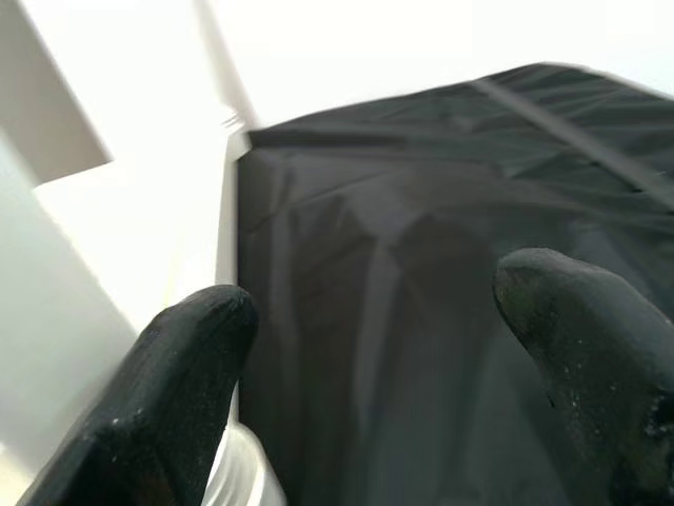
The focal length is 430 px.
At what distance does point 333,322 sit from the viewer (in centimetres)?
22.9

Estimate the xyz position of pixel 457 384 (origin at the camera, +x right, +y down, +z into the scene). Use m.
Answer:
(0.051, 0.058, 0.182)

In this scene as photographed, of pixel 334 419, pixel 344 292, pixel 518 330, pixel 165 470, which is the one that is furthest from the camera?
pixel 344 292

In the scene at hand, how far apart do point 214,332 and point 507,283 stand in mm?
64

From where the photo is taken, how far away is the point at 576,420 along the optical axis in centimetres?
7.2

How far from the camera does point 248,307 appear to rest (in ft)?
0.314

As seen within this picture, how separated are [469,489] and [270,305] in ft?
0.474

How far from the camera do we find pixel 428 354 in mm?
198

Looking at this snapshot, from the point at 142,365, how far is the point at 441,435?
0.434 ft

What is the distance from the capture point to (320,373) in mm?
202

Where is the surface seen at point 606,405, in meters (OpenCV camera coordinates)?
(0.040, 0.024, 0.064)

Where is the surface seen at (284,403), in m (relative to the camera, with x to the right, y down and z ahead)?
(-0.024, 0.069, 0.191)

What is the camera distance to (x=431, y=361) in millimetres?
195

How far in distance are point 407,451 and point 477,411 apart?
0.107 ft

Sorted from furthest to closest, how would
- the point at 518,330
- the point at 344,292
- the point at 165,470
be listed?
the point at 344,292 → the point at 518,330 → the point at 165,470

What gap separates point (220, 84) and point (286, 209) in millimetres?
320

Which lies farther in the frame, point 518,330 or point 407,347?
point 407,347

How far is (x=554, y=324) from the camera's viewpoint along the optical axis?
77 millimetres

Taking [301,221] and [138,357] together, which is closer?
[138,357]

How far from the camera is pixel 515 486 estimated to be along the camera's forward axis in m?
0.143

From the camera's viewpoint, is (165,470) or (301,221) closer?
(165,470)

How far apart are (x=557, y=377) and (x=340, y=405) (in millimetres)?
123

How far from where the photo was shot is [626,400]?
6.1cm
